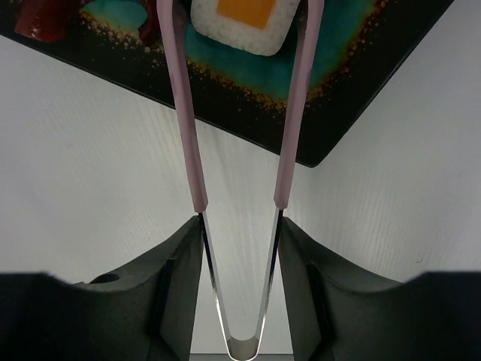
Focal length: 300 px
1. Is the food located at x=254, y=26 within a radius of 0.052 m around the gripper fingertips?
Nope
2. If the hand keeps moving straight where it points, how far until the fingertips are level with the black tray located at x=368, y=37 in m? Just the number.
0.053
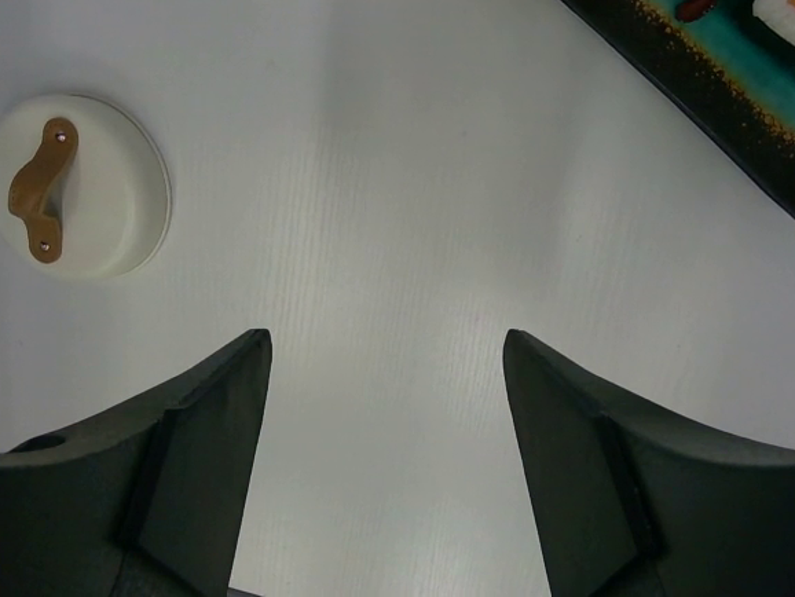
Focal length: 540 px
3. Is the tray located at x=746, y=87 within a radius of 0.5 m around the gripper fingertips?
Yep
